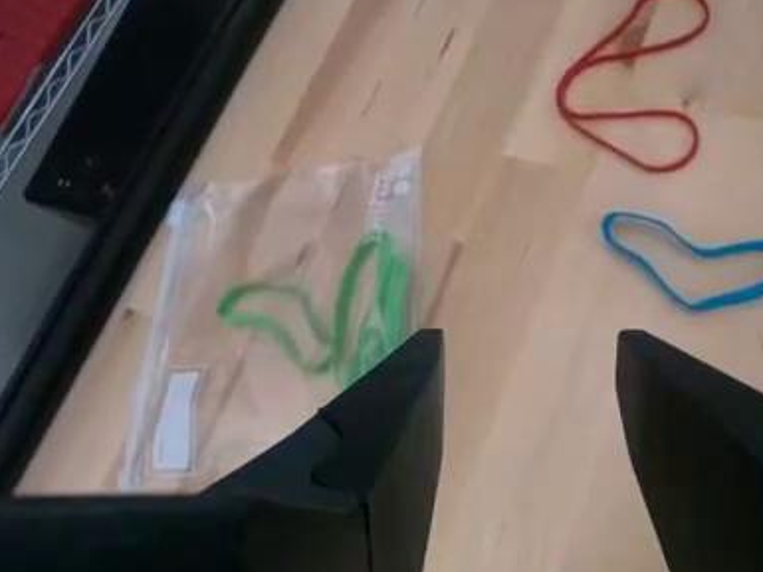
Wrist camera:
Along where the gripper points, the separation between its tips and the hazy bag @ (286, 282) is 20 centimetres.
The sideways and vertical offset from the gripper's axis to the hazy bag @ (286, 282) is 10 centimetres left and 7 centimetres down.
